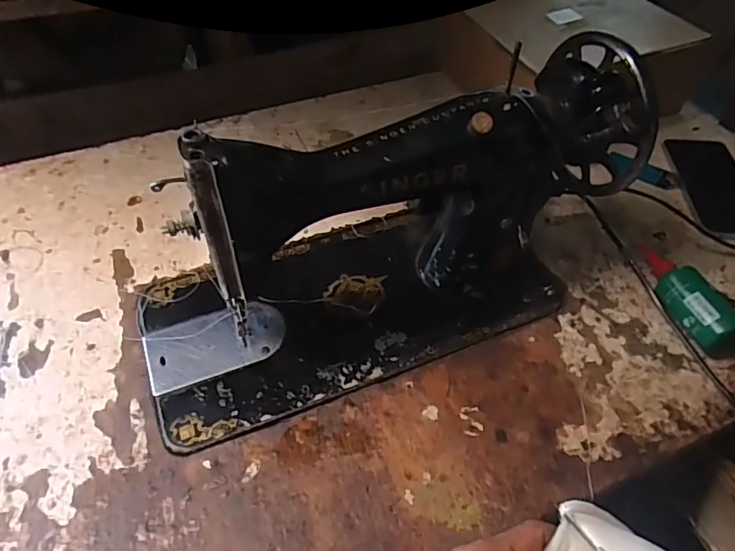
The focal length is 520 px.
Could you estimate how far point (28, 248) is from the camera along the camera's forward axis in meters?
0.54

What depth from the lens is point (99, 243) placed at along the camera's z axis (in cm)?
54.2

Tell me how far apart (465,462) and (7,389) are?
1.212 feet

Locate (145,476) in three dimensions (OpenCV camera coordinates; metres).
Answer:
(-0.160, 0.146, 0.386)

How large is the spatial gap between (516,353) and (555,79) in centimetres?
23.4

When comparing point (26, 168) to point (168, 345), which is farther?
point (26, 168)

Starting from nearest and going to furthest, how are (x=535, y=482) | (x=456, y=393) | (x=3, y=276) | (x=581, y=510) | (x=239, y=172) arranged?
(x=581, y=510), (x=239, y=172), (x=535, y=482), (x=456, y=393), (x=3, y=276)

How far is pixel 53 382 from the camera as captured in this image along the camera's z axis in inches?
17.21

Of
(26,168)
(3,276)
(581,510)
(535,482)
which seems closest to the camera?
(581,510)

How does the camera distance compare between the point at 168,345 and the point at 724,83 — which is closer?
the point at 168,345

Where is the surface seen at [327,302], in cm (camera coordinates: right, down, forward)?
(-3.7, 2.5, 49.2)

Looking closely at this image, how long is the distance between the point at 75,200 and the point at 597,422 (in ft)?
1.87

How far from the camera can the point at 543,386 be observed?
17.01 inches

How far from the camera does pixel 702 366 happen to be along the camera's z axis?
1.441 feet

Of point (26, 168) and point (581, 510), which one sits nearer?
point (581, 510)

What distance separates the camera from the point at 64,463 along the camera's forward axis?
1.289 feet

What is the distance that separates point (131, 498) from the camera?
377mm

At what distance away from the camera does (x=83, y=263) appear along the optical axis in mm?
524

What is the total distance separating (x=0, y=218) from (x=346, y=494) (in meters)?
0.47

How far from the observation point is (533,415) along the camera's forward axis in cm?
41.5

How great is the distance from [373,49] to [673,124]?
44.8 cm

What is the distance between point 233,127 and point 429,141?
1.266 feet

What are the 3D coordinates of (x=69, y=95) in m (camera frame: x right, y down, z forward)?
(-0.372, -0.226, 0.672)
